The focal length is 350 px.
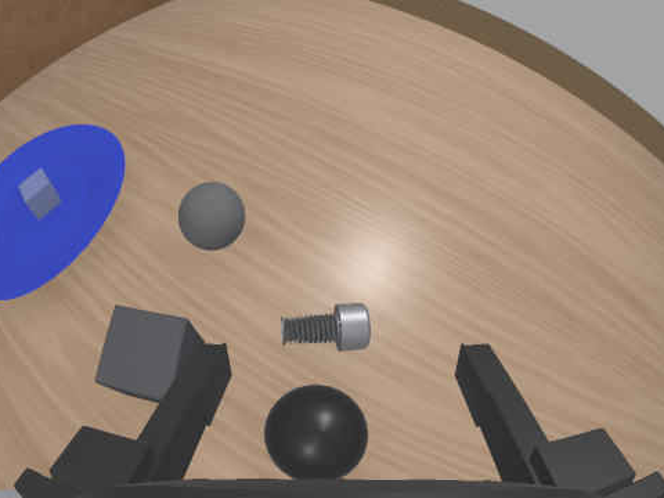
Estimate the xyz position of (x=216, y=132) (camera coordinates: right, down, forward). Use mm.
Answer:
(-118, -120, 326)

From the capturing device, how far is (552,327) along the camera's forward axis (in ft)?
0.836

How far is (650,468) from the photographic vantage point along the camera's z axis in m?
0.181

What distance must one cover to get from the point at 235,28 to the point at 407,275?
0.485 metres

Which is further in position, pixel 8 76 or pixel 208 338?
pixel 8 76

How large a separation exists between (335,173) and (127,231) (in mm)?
192

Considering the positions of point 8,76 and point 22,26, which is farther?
point 8,76

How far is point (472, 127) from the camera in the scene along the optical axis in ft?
1.274

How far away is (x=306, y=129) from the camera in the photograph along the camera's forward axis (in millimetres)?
342

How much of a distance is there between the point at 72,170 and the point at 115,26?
16.69 inches

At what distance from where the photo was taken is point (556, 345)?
0.246 meters

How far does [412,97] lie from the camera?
1.327 feet

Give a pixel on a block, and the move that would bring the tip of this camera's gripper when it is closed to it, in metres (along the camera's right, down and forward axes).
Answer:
(144, 352), offset (-0.105, 0.023, 0.069)

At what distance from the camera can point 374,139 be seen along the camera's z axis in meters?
0.347

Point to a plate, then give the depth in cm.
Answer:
(28,242), 22.8 cm

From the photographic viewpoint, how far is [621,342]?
25.3 cm

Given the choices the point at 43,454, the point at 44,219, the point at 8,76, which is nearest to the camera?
the point at 43,454

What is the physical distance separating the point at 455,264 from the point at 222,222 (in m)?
0.188

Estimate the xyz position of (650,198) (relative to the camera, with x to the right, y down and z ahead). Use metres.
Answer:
(0.535, -0.085, 0.399)

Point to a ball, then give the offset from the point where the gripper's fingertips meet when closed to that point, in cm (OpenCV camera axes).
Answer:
[316,433], offset (-1.1, 5.4, 5.2)

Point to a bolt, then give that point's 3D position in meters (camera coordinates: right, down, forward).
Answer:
(329, 328), at (-0.001, 0.050, 0.212)
